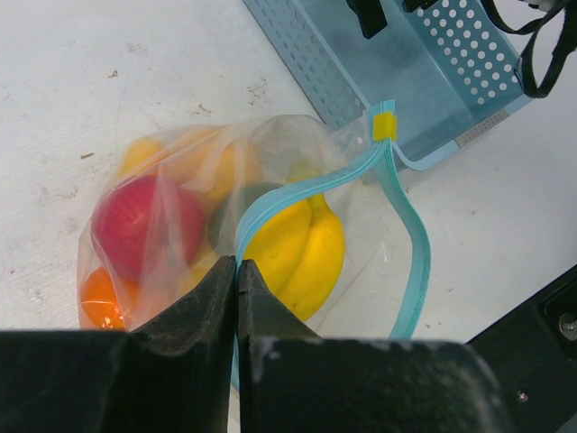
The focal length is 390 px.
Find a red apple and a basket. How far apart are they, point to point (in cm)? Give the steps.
Red apple: pixel (149, 214), depth ~ 25.4 cm
Basket: pixel (435, 63), depth ~ 49.5 cm
Difference in the image plane ~ 36.1 cm
Depth difference = 49.5 - 25.4 = 24.1 cm
Straight-line distance = sqrt(difference in the image plane**2 + depth difference**2) = sqrt(36.1**2 + 24.1**2) = 43.4 cm
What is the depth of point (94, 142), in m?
0.378
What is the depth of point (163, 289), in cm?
26.1
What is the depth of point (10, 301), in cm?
33.2
